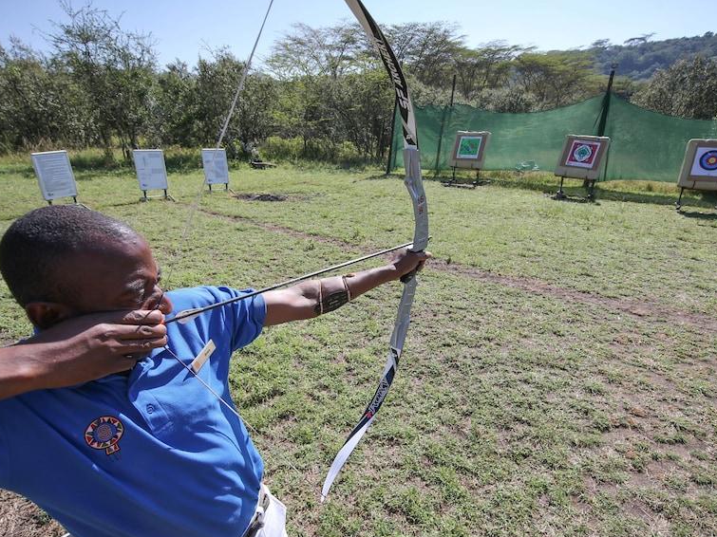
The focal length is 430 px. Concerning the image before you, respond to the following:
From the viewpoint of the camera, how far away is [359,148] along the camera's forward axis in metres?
17.7

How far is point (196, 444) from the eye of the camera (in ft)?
3.00

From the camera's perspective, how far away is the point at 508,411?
8.87 feet

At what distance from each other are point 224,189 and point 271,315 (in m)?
9.92

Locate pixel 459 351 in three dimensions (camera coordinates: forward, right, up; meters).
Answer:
(3.40, 0.81, -0.67)

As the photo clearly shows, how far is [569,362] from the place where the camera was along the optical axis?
128 inches

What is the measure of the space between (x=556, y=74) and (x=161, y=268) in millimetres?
40473

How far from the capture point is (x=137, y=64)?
573 inches

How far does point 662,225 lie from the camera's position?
7.33 metres

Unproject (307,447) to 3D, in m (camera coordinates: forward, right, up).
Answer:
(2.38, -0.29, -1.00)

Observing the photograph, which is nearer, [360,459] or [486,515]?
[486,515]

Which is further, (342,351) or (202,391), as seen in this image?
(342,351)

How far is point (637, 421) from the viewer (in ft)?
8.62

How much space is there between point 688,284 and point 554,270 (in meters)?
1.41

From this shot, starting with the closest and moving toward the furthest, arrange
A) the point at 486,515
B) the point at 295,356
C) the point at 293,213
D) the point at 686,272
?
the point at 486,515, the point at 295,356, the point at 686,272, the point at 293,213

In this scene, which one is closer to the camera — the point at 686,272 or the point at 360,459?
the point at 360,459

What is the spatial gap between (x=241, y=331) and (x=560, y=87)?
141 ft

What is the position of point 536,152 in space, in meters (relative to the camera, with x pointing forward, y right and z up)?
(12.27, 5.05, 3.29)

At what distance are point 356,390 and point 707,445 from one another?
212 centimetres

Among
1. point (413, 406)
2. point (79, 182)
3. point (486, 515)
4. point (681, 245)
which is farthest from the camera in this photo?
point (79, 182)

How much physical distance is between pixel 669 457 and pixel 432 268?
315 cm

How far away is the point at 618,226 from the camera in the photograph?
7247 mm

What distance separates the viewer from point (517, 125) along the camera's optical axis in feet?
41.1
